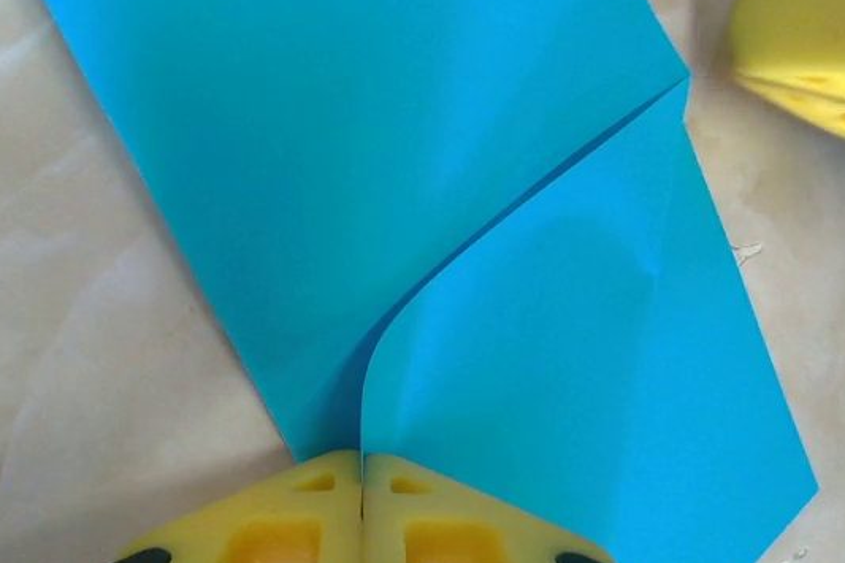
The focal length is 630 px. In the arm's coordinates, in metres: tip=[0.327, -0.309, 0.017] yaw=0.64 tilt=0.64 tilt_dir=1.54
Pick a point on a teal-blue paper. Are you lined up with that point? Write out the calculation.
Teal-blue paper: pixel (352, 67)
Spot straight below the gripper: (357, 482)
Gap right in the image: about -0.003 m
Gap up in the image: about 0.063 m
Image right, in the arm's axes = (cos(yaw), sin(yaw)) = (cos(0.64), sin(0.64)) = (0.802, 0.597)
Image up, in the arm's axes = (-sin(yaw), cos(yaw)) = (-0.597, 0.802)
Move = gap right * image right + gap up * image up = -0.003 * (0.802, 0.597) + 0.063 * (-0.597, 0.802) = (-0.040, 0.049) m
New position = tip + move = (0.327, -0.309) + (-0.040, 0.049) = (0.287, -0.260) m
Length of the move = sqrt((-0.040)^2 + 0.049^2) = 0.063 m
Lined up (within 0.02 m)? 0.063 >= 0.02, so no
